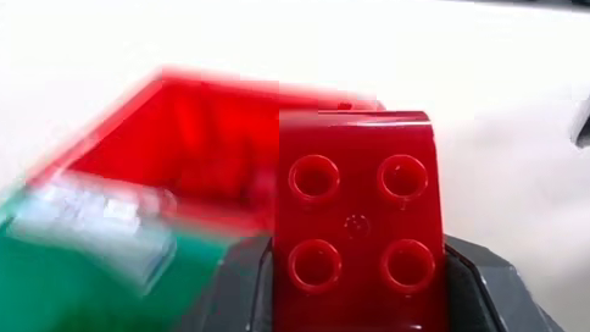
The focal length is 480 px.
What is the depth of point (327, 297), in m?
0.08
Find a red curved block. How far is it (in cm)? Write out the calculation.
Position in the image: (360, 260)
Opposite edges: (274, 257), (443, 257)
Apparent span = 443 - 274 = 169 px
Actual span: about 2.9 cm
Depth = focal length * actual span / apparent span = 480 * 2.9 / 169 = 8.2 cm
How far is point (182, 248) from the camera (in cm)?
19.6
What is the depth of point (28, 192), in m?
0.21
